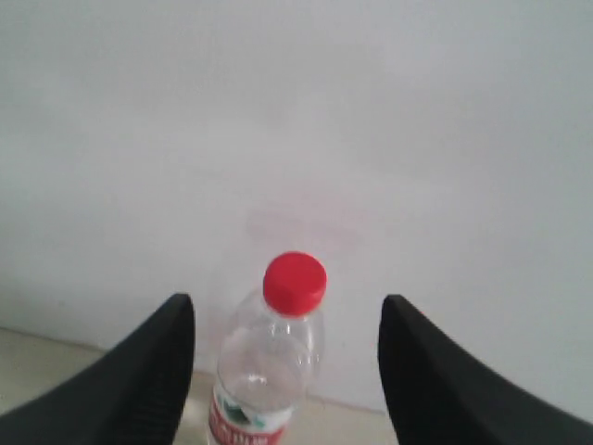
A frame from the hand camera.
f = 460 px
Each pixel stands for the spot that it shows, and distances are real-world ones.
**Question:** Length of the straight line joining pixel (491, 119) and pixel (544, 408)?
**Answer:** Approximately 0.176 meters.

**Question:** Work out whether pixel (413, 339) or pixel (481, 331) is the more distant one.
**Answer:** Pixel (481, 331), it's more distant.

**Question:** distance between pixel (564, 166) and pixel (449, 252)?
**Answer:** It comes to 0.077 meters.

